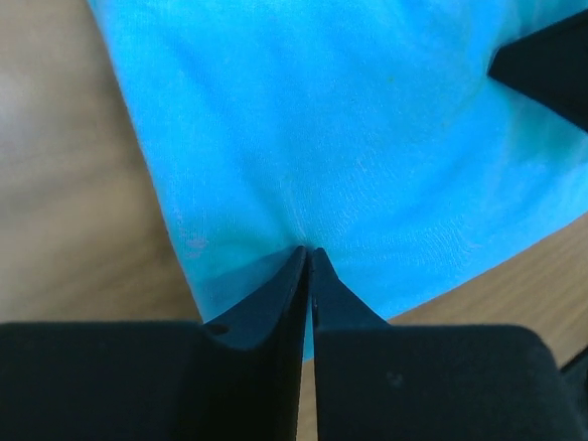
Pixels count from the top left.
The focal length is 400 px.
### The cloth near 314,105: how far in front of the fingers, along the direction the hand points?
3 cm.

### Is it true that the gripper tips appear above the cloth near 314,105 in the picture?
No.

